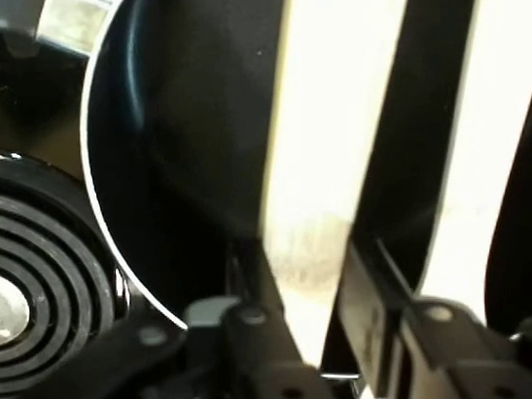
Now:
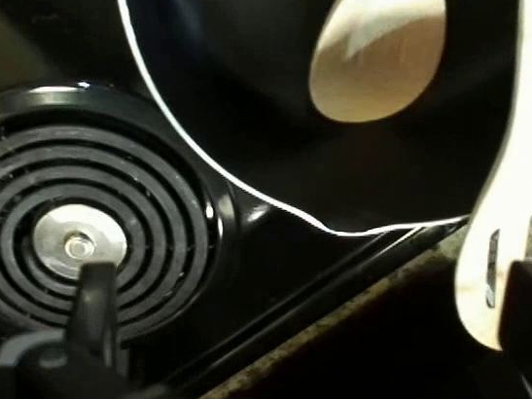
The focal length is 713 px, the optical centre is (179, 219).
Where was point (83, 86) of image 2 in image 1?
[20, 158]
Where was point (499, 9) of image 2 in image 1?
[426, 176]
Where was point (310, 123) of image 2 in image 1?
[236, 243]
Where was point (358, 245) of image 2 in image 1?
hidden
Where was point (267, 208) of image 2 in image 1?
hidden
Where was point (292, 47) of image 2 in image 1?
[233, 169]
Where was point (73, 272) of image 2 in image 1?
out of view
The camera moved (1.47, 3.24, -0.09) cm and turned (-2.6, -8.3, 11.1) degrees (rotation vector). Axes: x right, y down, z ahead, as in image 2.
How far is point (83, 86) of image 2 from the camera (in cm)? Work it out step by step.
Same point in image 1: (20, 158)
Lens distortion: small
With the camera's turn undone = (20, 158) rotated by (2.6, 8.3, -11.1) degrees = (113, 149)
Disparity in y = 149 - 86 = 63 px
Pixels from centre = 149 - 219 = -70 px
Depth = (focal length * move down - pixels from centre * move ahead) / disparity = (713 * 3.24 - (-70) * (-0.09)) / 63 = (2310.12 - 6.3) / 63 = 2303.82 / 63 = 36.6 cm
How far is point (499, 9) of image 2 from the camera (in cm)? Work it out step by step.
Same point in image 1: (426, 176)
Lens distortion: small
With the camera's turn undone = (426, 176) rotated by (2.6, 8.3, -11.1) degrees = (532, 79)
Disparity in y = 79 - 9 = 70 px
Pixels from centre = 79 - 219 = -140 px
Depth = (focal length * move down - pixels from centre * move ahead) / disparity = (713 * 3.24 - (-140) * (-0.09)) / 70 = (2310.12 - 12.6) / 70 = 2297.52 / 70 = 32.8 cm
